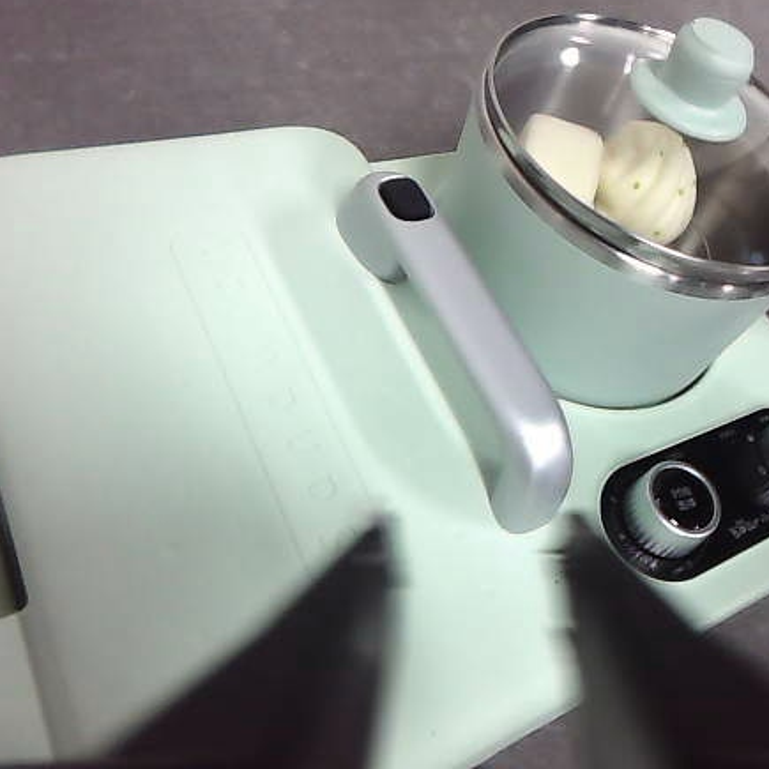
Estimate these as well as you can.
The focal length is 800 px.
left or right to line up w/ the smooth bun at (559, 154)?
right
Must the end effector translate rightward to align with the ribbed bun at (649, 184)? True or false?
True.
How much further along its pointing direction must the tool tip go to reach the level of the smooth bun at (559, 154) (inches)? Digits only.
8.7
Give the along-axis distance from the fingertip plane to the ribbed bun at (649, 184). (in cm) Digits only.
22.8
